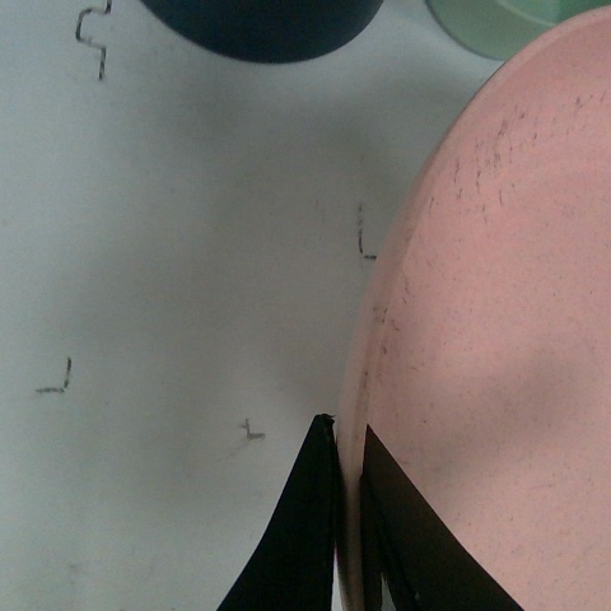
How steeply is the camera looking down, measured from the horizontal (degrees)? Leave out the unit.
70

